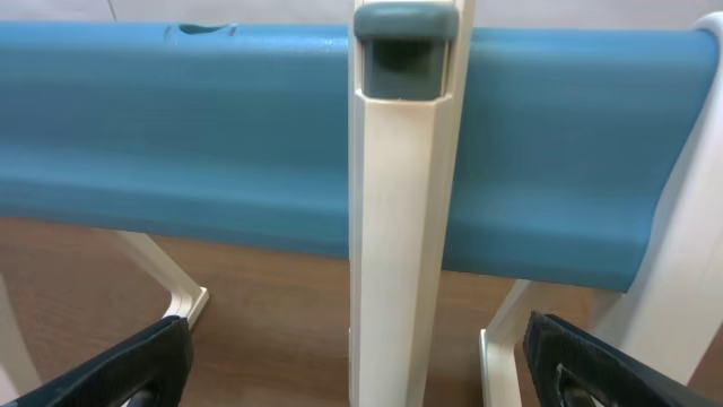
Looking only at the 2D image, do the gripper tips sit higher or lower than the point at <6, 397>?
higher
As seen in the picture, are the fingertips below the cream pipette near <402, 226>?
yes
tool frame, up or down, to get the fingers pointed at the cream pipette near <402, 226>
up
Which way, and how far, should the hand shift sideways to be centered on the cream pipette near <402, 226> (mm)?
10 millimetres right
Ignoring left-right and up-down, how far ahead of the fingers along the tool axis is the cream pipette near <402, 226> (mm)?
8 millimetres
